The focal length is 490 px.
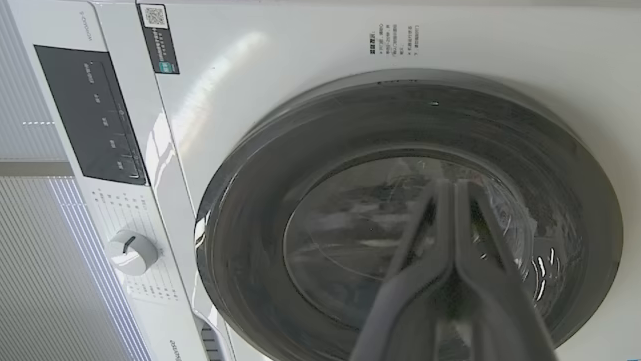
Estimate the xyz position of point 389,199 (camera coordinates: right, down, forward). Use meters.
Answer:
(0.074, 0.021, 0.527)

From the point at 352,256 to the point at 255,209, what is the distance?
14.1cm

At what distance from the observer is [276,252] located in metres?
0.570

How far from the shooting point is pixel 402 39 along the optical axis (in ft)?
1.329

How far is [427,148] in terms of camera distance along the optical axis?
447mm

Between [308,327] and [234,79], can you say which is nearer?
[234,79]

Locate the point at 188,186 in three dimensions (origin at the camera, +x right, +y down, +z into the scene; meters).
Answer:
(-0.128, 0.004, 0.540)

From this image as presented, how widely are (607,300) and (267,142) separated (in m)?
0.447

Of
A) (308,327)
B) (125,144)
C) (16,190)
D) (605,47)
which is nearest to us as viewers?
(605,47)

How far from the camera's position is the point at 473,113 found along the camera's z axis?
1.304 feet

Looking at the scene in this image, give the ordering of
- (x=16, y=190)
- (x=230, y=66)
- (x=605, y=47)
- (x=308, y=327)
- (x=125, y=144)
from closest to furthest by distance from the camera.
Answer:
(x=605, y=47) < (x=230, y=66) < (x=125, y=144) < (x=308, y=327) < (x=16, y=190)

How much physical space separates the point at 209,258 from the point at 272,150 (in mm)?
157

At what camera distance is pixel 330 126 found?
1.411 ft

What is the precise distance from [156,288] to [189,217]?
0.417ft

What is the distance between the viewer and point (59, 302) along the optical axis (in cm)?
182.7

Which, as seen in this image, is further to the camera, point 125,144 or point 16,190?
point 16,190

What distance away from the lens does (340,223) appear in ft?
1.836

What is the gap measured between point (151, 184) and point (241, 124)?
12.7cm

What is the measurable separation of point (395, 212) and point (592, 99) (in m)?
0.240

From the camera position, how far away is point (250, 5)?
414mm

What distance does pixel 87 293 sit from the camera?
178.5 centimetres

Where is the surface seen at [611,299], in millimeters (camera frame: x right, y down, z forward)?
(351, 151, 558)

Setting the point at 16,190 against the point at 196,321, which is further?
the point at 16,190
